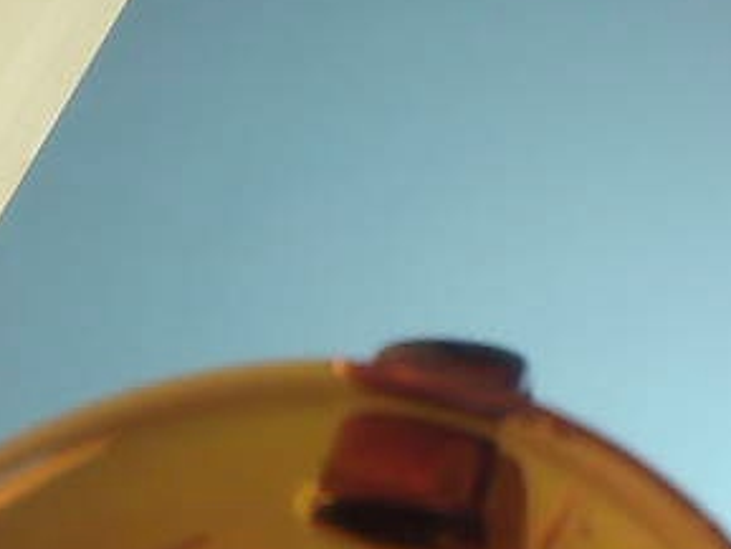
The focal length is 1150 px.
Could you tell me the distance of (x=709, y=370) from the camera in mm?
808

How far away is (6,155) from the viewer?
66.0cm

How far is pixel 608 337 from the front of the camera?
0.811 meters

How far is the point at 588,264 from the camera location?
83.2 centimetres
